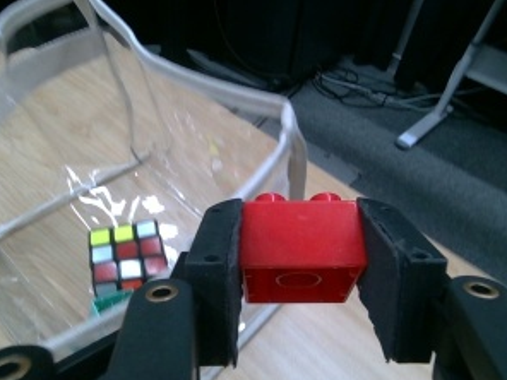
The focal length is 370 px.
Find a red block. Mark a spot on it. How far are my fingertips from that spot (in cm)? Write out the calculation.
Where the fingertips would meet: at (298, 224), depth ≈ 11.2 cm
Red block: at (302, 259), depth ≈ 9.2 cm
Forward = object depth - fingertip depth = 9.2 - 11.2 = -2.0 cm
Right of the fingertips ≈ -0.1 cm
Down from the fingertips ≈ 0.7 cm
Total distance = √(forward² + right² + down²) = √((-2.0)² + (-0.1)² + 0.7²) = 2.1 cm
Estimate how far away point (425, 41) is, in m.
1.812
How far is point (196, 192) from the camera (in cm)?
42.9
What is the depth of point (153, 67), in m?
0.226
